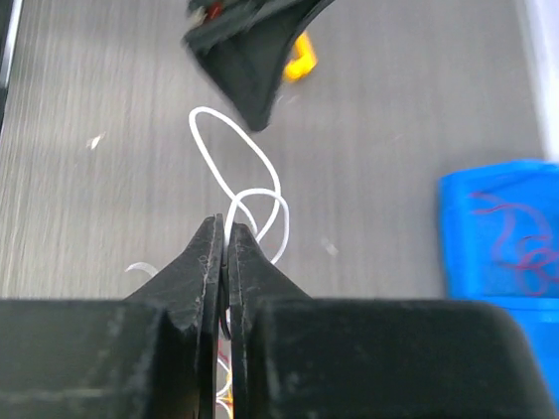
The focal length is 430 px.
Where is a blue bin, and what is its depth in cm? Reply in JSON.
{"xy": [557, 217], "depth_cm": 56.0}
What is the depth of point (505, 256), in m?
0.534
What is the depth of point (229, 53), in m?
0.269
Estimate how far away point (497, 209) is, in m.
0.548
